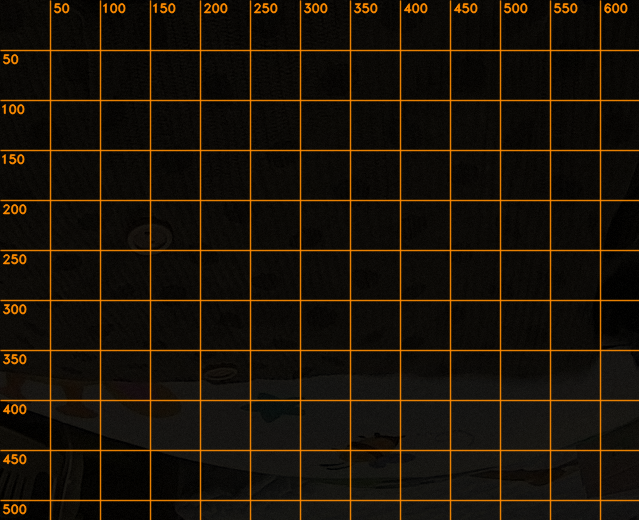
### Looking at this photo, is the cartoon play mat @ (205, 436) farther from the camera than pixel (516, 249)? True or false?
True.

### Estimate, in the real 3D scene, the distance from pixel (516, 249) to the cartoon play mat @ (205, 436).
Approximately 0.361 m.

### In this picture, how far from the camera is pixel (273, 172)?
Approximately 0.161 m.

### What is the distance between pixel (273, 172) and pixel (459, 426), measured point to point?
Approximately 0.345 m.

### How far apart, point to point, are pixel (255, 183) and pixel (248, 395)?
Approximately 0.268 m.

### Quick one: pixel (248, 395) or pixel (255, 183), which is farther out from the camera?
Pixel (248, 395).

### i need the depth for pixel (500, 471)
Approximately 0.723 m.

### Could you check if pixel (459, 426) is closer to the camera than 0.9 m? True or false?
True.

